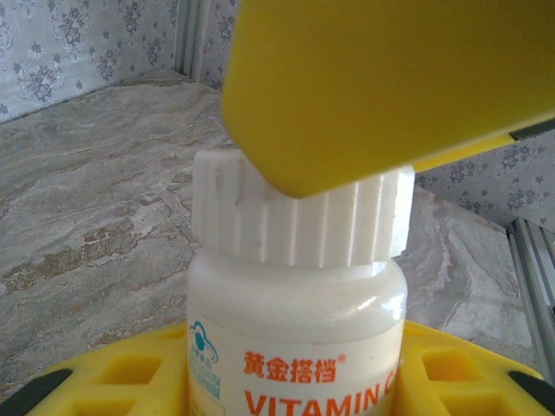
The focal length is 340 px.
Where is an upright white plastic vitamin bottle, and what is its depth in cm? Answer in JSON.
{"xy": [295, 321], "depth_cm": 5.3}
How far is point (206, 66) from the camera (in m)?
0.716
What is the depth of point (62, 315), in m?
0.278
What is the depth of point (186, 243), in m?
0.370
